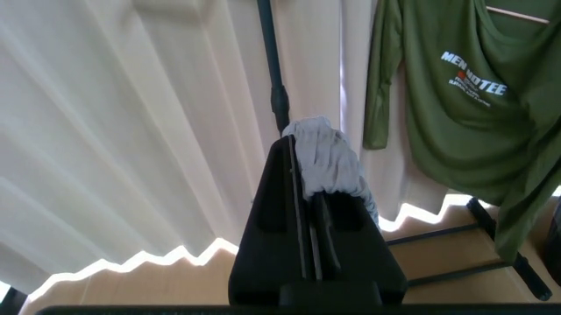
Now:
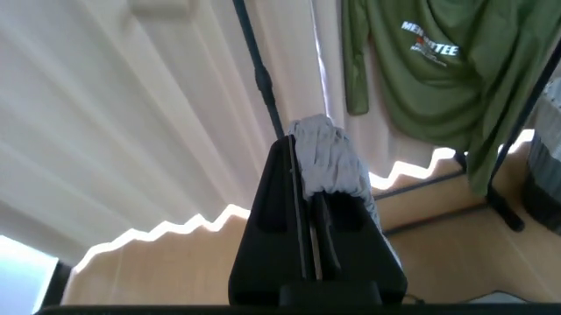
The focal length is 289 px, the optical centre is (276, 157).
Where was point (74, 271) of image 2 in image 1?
[29, 299]
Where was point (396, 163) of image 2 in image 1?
[405, 204]
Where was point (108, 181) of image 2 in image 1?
[83, 200]
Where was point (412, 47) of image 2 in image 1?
[450, 81]
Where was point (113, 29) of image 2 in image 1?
[110, 27]
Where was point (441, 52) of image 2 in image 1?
[486, 89]
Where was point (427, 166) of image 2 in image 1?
[438, 212]
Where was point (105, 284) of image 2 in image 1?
out of view
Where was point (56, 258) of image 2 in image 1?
[8, 285]
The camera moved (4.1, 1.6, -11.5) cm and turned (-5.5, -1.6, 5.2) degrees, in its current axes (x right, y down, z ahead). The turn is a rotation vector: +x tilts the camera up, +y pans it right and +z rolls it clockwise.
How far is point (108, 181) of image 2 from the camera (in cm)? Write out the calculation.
Match in image 1: (83, 200)
Lens distortion: small
Without the rotation = (83, 200) rotated by (5.5, 1.6, -5.2) degrees = (100, 188)
Shift in x = 100 - 108 = -8 px, too small to triangulate
Depth ~ 110.3 cm
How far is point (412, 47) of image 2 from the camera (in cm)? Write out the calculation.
Match in image 1: (450, 81)
Lens distortion: small
Without the rotation = (450, 81) rotated by (5.5, 1.6, -5.2) degrees = (458, 32)
Shift in x = 458 - 412 = 46 px
Pixels from centre = 458 - 276 = 182 px
Depth = (focal length * move right - pixels from centre * move ahead) / shift = (289 * 4.1 - 182 * (-11.5)) / 46 = (1184.9 - (-2093)) / 46 = 3277.9 / 46 = 71.3 cm
